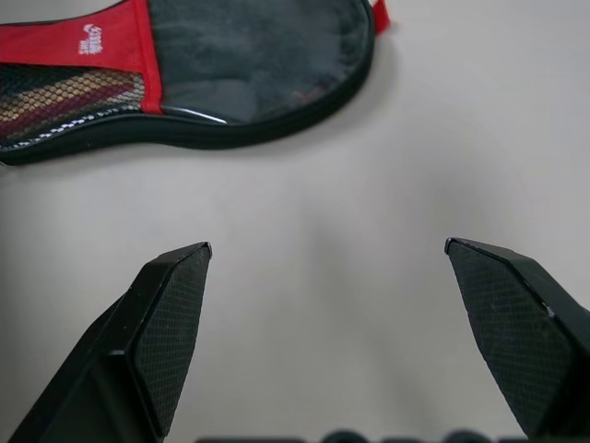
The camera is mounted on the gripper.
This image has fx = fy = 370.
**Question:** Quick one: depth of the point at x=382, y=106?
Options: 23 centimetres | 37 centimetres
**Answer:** 23 centimetres

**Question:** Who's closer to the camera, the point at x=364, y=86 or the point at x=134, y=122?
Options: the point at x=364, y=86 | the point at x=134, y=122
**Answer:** the point at x=134, y=122

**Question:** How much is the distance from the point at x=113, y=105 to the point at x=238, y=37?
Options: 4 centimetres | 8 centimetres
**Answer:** 8 centimetres

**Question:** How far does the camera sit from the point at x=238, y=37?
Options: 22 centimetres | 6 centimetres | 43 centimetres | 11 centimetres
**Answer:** 22 centimetres

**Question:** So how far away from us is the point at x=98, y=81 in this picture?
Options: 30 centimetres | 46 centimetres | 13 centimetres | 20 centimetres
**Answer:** 20 centimetres

